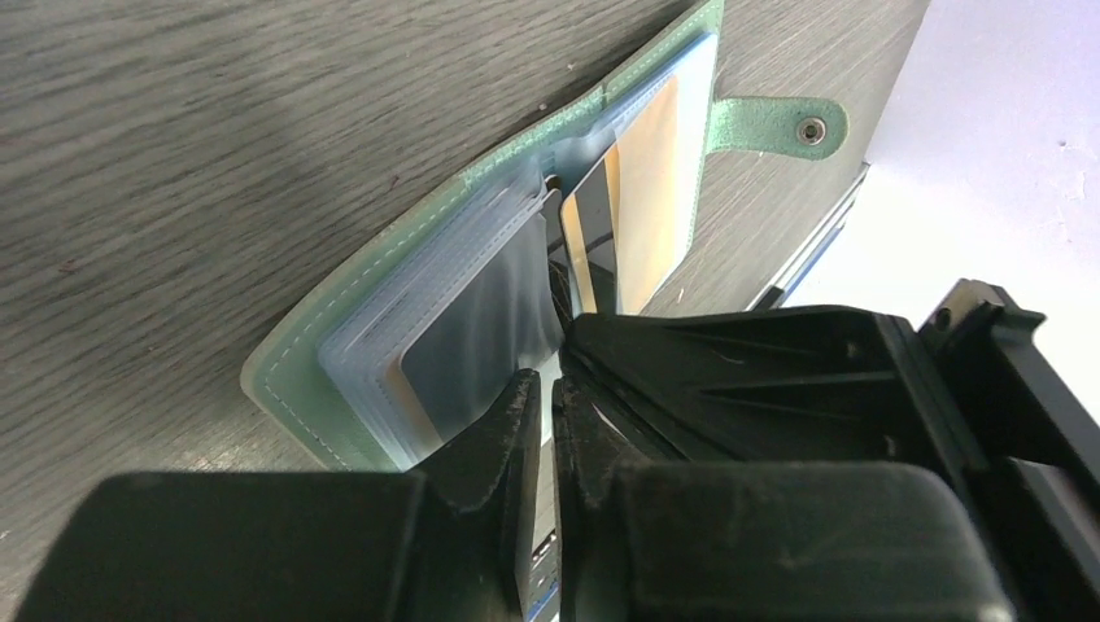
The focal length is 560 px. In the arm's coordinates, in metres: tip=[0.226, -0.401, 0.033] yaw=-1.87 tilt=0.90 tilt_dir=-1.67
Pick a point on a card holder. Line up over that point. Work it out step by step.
Card holder: pixel (754, 123)
Going straight down, the gripper lands at: (486, 348)
Error right in the picture ≈ 0.119 m
Error up in the picture ≈ 0.034 m
Picture right, in the arm's axes = (cos(yaw), sin(yaw)) = (cos(-1.87), sin(-1.87)) = (-0.295, -0.956)
Picture up, in the arm's axes = (-sin(yaw), cos(yaw)) = (0.956, -0.295)
Move = error right · picture right + error up · picture up = 0.119 · (-0.295, -0.956) + 0.034 · (0.956, -0.295) = (-0.003, -0.124) m
New position = tip + move = (0.226, -0.401) + (-0.003, -0.124) = (0.223, -0.525) m
Length of the move = √((-0.003)² + (-0.124)²) = 0.124 m
Already lined up (within 0.02 m)? 0.124 ≥ 0.02, so no
